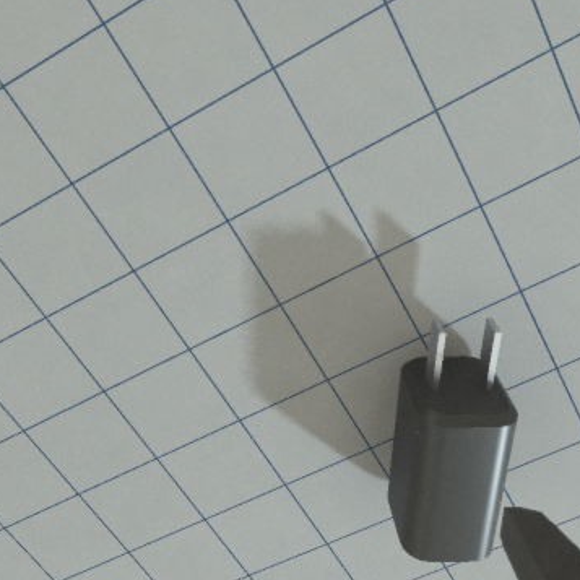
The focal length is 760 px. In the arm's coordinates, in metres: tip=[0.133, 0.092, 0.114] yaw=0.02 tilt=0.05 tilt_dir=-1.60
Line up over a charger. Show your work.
Charger: at (450, 452)
Going straight down, the gripper lands at: (217, 195)
Gap right in the image ≈ 0.053 m
Gap up in the image ≈ -0.055 m
Image right, in the arm's axes = (cos(yaw), sin(yaw)) = (cos(0.02), sin(0.02)) = (1.000, 0.020)
Image up, in the arm's axes = (-sin(yaw), cos(yaw)) = (-0.020, 1.000)
Move = gap right × image right + gap up × image up = 0.053 × (1.000, 0.020) + (-0.055) × (-0.020, 1.000) = (0.054, -0.054) m
New position = tip + move = (0.133, 0.092) + (0.054, -0.054) = (0.187, 0.038) m
Length of the move = √(0.054² + (-0.054)²) = 0.076 m
Lined up before the move (within 0.02 m)? 0.076 ≥ 0.02, so no
